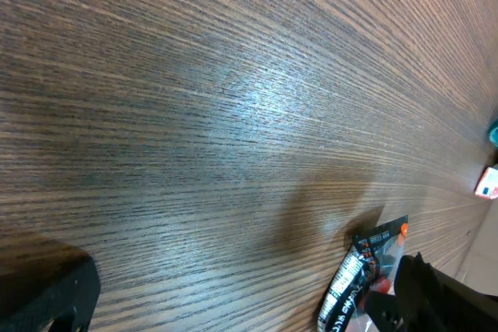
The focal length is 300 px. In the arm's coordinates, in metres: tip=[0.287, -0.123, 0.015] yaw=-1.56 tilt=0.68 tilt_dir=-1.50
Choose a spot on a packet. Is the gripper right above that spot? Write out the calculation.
Packet: at (366, 273)
Going straight down, the gripper lands at: (191, 224)
Gap right in the image ≈ 0.126 m
Gap up in the image ≈ -0.087 m
Image right, in the arm's axes = (cos(yaw), sin(yaw)) = (cos(-1.56), sin(-1.56)) = (0.011, -1.000)
Image up, in the arm's axes = (-sin(yaw), cos(yaw)) = (1.000, 0.011)
Move = gap right · image right + gap up · image up = 0.126 · (0.011, -1.000) + (-0.087) · (1.000, 0.011) = (-0.086, -0.127) m
New position = tip + move = (0.287, -0.123) + (-0.086, -0.127) = (0.201, -0.250) m
Length of the move = √((-0.086)² + (-0.127)²) = 0.153 m
Lined up (within 0.02 m)? 0.153 ≥ 0.02, so no
